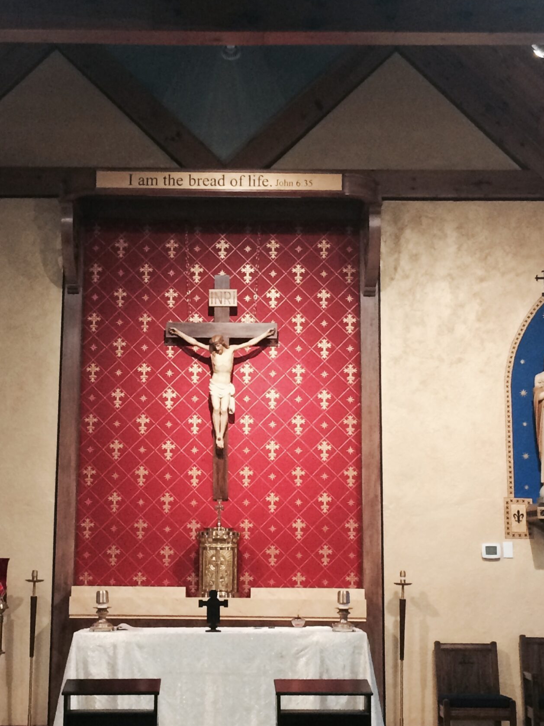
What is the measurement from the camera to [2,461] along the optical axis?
321 inches

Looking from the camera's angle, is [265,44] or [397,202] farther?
[397,202]

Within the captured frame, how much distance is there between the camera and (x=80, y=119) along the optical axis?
848 cm

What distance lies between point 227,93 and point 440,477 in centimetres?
306

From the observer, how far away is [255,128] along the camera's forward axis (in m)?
8.50

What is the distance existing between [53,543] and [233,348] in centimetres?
177

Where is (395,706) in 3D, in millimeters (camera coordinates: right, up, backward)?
(795, -2216, -7977)

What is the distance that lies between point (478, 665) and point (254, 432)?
2101 millimetres

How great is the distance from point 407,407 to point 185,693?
2.58 metres

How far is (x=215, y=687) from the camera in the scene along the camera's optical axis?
677 centimetres

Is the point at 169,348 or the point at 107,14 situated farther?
the point at 169,348

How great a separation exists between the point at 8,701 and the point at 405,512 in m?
2.87

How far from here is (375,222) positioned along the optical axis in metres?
8.09

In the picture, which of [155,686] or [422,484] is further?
[422,484]

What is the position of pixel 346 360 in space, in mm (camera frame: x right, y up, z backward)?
(516, 21, -8412)

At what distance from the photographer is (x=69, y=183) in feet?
26.3

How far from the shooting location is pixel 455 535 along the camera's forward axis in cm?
820

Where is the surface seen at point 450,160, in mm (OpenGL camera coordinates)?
(1255, 1422, -8525)

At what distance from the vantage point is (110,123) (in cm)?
847

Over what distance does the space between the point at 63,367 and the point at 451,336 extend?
2.67 metres

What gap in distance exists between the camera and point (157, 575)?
26.8ft
